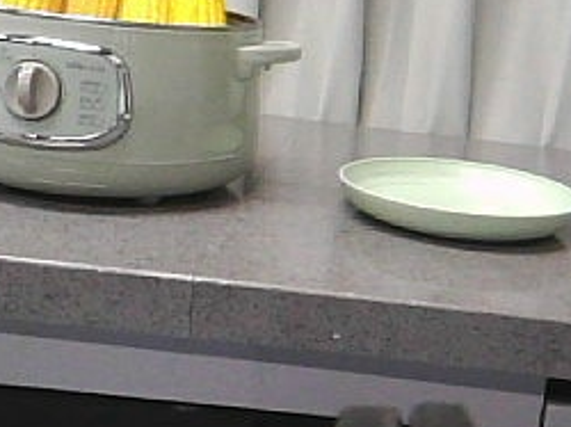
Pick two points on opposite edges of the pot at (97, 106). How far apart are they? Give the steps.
Real size ≈ 12.1 cm
Endpoints: (89, 194), (106, 22)
Apparent size = √((106 - 89)² + (194 - 22)²) = 173 px
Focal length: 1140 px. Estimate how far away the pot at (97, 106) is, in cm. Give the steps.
Distance from the camera = focal length · real size / apparent size = 1140 · 12.1 / 173 = 79.7 cm
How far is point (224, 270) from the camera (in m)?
0.714
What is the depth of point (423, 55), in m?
1.301
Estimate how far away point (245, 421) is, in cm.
73.1
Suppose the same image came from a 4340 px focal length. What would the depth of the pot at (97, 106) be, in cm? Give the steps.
Distance from the camera = focal length · real size / apparent size = 4340 · 12.1 / 173 = 303.5 cm
